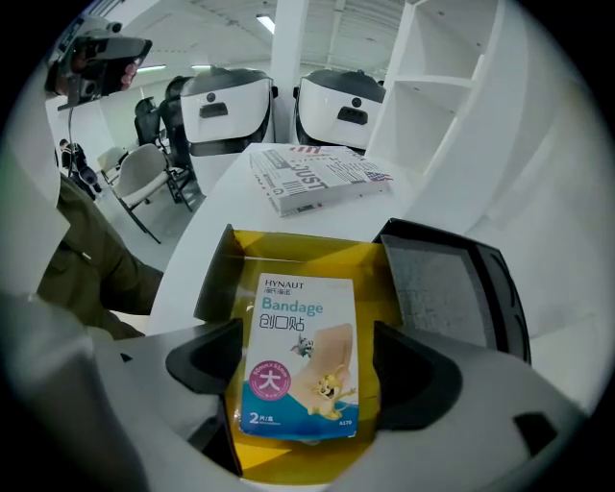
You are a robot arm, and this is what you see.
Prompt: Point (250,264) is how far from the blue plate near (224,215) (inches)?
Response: I can't tell, because I don't see any blue plate.

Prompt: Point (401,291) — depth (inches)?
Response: roughly 3.7 in

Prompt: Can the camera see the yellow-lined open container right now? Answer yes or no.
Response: yes

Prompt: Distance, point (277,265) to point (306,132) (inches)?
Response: roughly 33.3 in

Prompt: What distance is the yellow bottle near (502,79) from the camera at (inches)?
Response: I can't find the yellow bottle in this picture.

